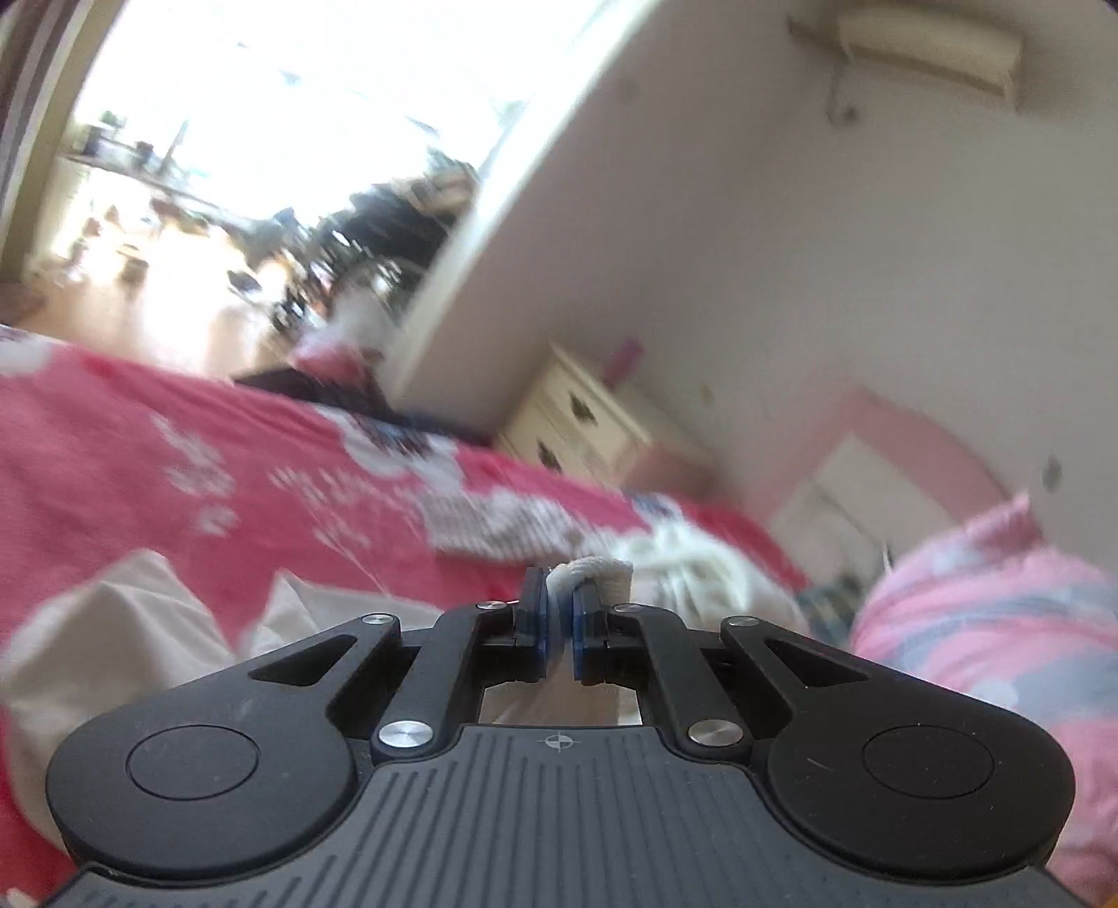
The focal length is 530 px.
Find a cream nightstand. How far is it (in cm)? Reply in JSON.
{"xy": [584, 430], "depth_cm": 149.5}
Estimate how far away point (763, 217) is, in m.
1.643
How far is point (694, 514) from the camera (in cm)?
120.4
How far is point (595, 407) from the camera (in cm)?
148.2
